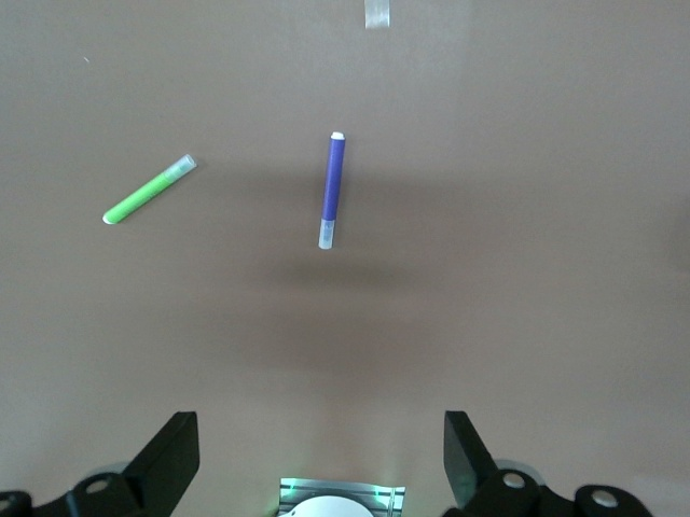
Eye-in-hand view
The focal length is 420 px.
So that the arms' paths don't cross, which object should the right-hand arm in the image handle, the purple pen at <332, 190> or the green pen at <149, 190>?
Answer:
the purple pen
Making a two-panel strip of the green pen at <149, 190> and the purple pen at <332, 190> arranged as they are in the photo, which panel goes on the right, the purple pen at <332, 190> or the green pen at <149, 190>?
Answer:
the purple pen
